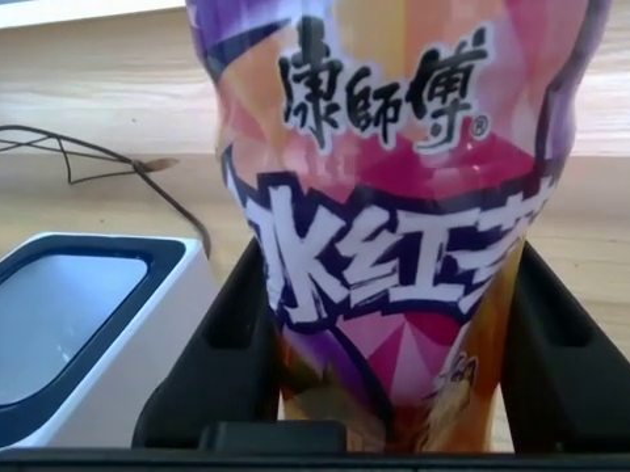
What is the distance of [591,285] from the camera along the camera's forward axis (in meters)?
0.223

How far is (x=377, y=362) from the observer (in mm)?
75

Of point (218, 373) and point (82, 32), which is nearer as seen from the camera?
point (218, 373)

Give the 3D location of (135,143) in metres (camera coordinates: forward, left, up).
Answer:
(0.570, 0.227, 0.118)

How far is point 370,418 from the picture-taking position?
82 mm

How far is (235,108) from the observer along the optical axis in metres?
0.063

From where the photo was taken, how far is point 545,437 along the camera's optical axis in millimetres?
70

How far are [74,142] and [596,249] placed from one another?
55.2 centimetres

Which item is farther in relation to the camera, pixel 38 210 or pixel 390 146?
pixel 38 210

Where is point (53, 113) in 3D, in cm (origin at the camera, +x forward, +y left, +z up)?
(59.0, 34.1, 16.1)

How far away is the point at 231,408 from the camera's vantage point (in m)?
0.069

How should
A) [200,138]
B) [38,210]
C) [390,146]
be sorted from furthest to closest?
1. [200,138]
2. [38,210]
3. [390,146]

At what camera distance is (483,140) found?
0.057 meters

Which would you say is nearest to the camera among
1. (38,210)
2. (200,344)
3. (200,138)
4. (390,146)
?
(390,146)

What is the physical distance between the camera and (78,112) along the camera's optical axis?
0.575 metres

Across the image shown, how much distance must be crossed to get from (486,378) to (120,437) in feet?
0.368

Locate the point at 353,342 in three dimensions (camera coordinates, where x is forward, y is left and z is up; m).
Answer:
(0.074, -0.007, -0.019)

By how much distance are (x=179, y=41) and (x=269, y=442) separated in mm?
497

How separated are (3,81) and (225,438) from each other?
692 mm

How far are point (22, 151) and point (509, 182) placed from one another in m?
0.719

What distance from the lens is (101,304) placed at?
158 millimetres

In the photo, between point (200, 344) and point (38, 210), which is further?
point (38, 210)

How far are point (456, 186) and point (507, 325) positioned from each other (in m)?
0.046
